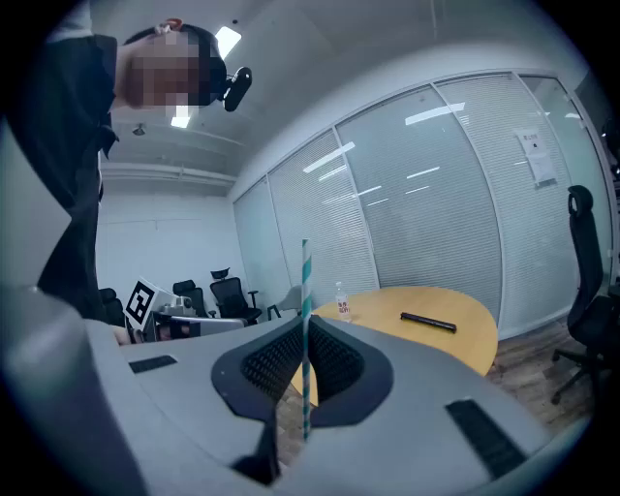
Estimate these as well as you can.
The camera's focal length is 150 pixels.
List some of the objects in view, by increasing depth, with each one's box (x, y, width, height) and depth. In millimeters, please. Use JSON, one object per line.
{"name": "clear plastic bottle", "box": [336, 282, 16, 40], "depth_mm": 730}
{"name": "gray chair", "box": [266, 285, 35, 36], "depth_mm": 1664}
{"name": "black office chair", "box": [172, 280, 44, 38], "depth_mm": 1791}
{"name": "black office chair", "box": [210, 277, 52, 48], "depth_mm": 2127}

